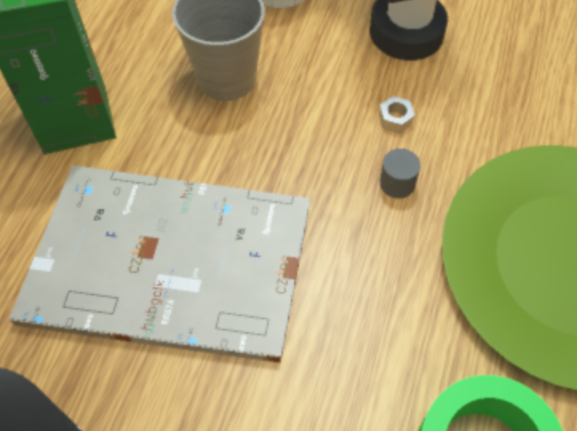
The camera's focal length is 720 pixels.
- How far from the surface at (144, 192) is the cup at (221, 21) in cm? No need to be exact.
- I get 20 cm.
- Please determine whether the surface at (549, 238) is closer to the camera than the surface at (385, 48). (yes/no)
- yes
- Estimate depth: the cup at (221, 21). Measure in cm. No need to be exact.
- It's roughly 74 cm from the lens.
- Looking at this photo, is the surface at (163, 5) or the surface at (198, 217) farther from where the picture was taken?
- It's the surface at (163, 5).
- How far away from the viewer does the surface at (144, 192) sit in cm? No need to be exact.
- I'd say 69 cm.
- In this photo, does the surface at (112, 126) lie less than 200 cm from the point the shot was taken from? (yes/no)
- yes
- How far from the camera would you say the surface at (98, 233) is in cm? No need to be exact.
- Roughly 66 cm.
